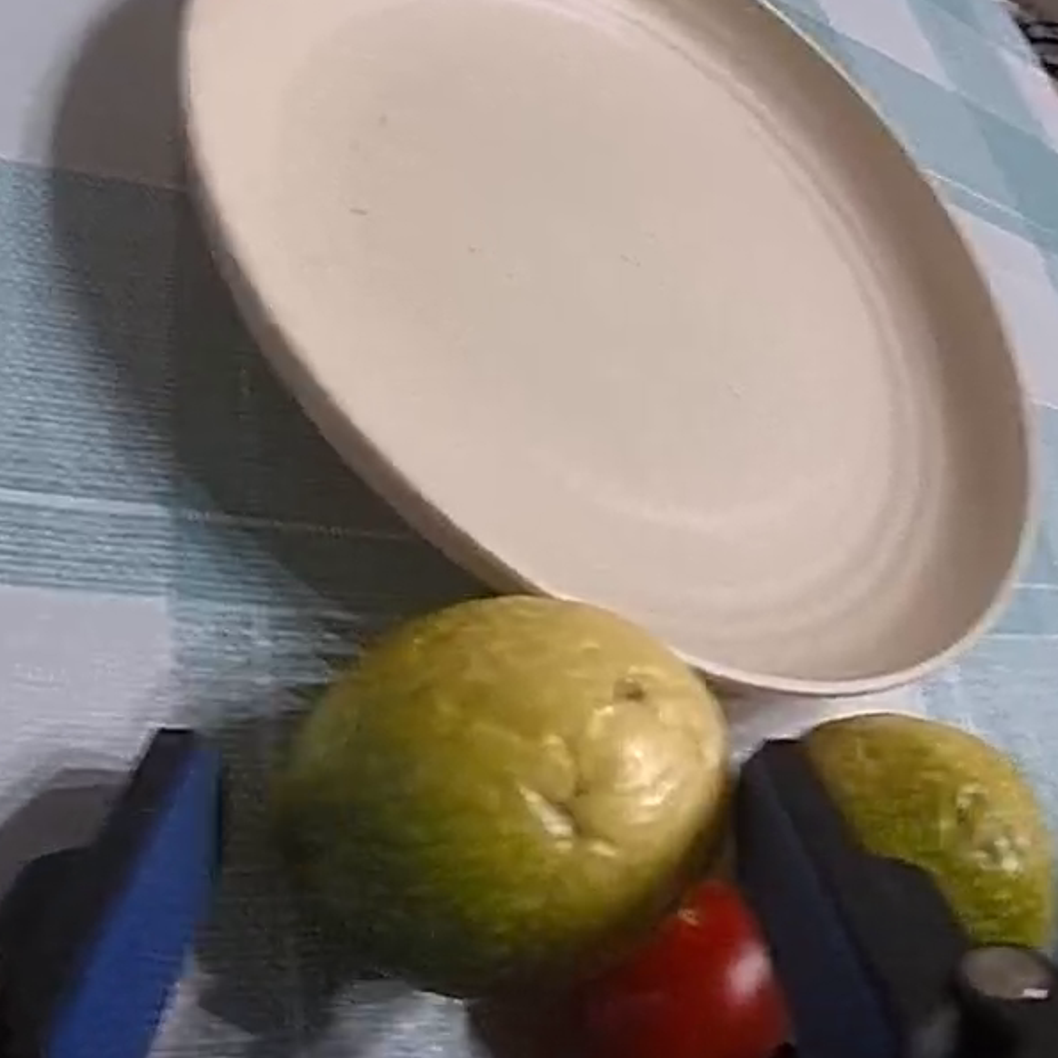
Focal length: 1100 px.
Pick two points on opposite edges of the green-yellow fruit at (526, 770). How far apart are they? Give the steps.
Actual span ≈ 4.8 cm
Edge pixels: (353, 944), (655, 642)
Apparent span = sqrt((655 - 353)^2 + (944 - 642)^2) = 427 px
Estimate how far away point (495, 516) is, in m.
0.190
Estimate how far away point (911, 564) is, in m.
0.237
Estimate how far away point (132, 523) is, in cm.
16.3
